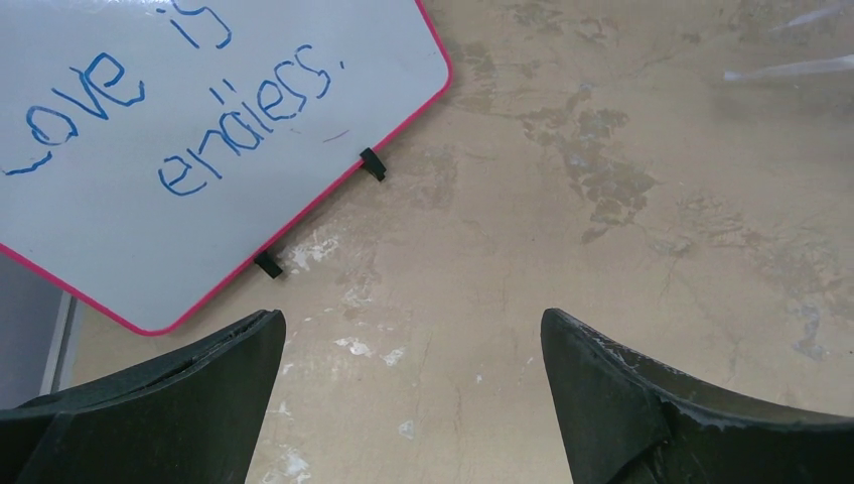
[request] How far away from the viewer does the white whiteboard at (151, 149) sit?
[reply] The depth is 14.2 inches.
